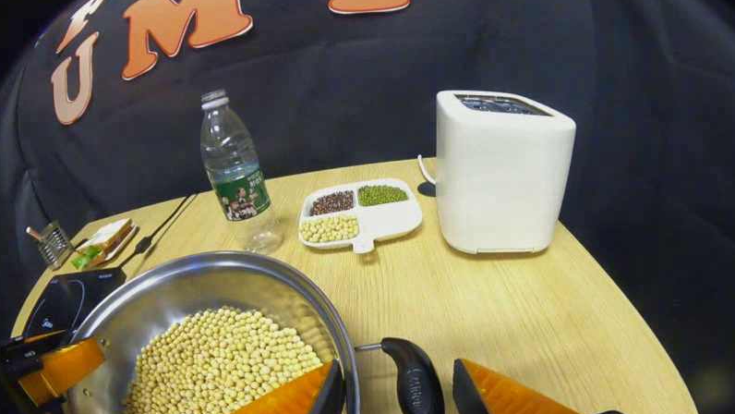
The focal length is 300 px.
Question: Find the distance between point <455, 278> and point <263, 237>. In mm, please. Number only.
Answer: 226

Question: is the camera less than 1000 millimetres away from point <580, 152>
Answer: Yes

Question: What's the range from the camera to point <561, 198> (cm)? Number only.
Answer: 23.7

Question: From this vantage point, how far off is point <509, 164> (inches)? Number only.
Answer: 8.9

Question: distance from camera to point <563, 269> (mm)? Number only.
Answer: 243

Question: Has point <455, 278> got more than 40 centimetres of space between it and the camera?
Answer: No

